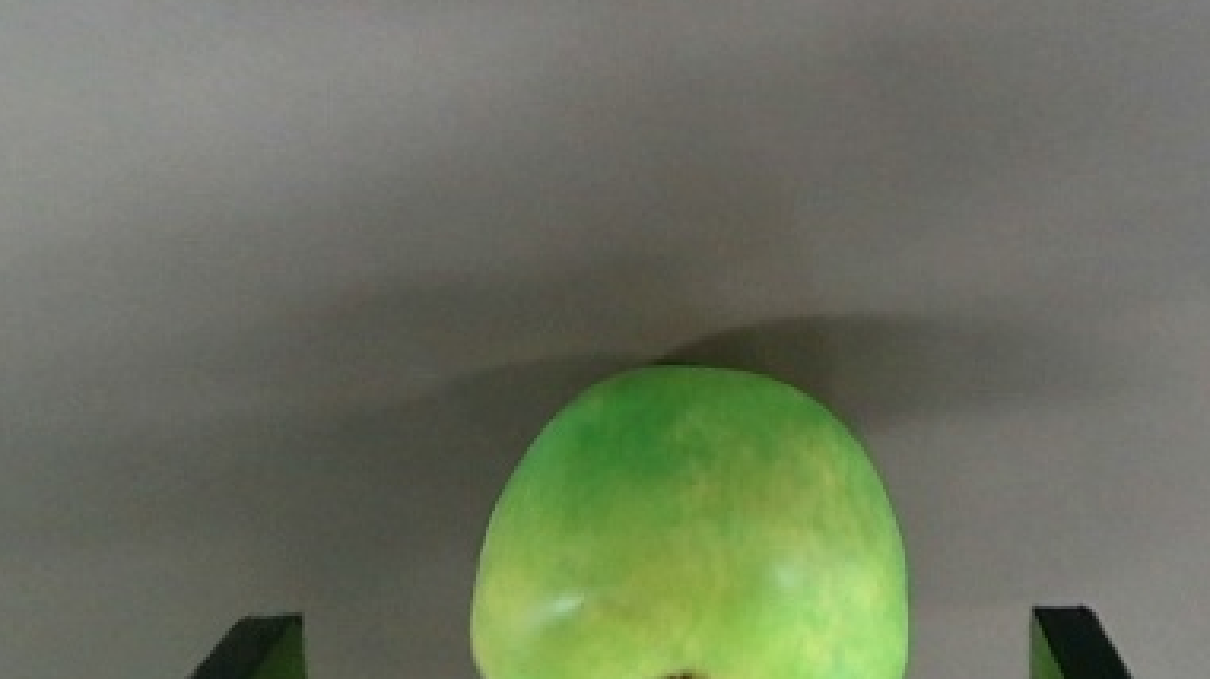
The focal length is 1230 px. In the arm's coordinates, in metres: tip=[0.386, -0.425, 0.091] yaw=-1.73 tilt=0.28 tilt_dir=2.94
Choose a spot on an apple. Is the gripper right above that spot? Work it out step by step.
Apple: pixel (690, 591)
Spot straight below the gripper: (697, 293)
Gap right in the picture ≈ 0.000 m
Gap up in the picture ≈ -0.025 m
Picture right, in the arm's axes = (cos(yaw), sin(yaw)) = (cos(-1.73), sin(-1.73)) = (-0.159, -0.987)
Picture up, in the arm's axes = (-sin(yaw), cos(yaw)) = (0.987, -0.159)
Move = gap right × picture right + gap up × picture up = 0.000 × (-0.159, -0.987) + (-0.025) × (0.987, -0.159) = (-0.025, 0.004) m
New position = tip + move = (0.386, -0.425) + (-0.025, 0.004) = (0.361, -0.421) m
Length of the move = √((-0.025)² + 0.004²) = 0.025 m
Lined up (within 0.02 m)? 0.025 ≥ 0.02, so no
